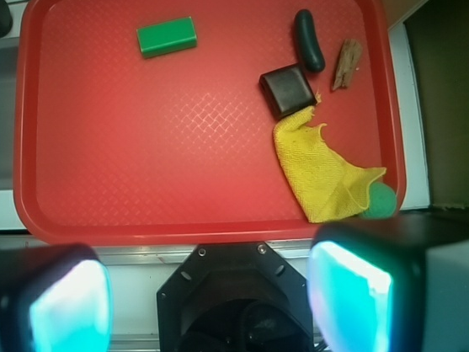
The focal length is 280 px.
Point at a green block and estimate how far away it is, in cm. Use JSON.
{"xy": [167, 37], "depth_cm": 29.7}
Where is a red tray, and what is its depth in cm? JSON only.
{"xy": [35, 126], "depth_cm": 29.6}
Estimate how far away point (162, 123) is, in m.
0.300
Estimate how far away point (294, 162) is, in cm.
29.1
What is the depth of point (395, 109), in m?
0.288
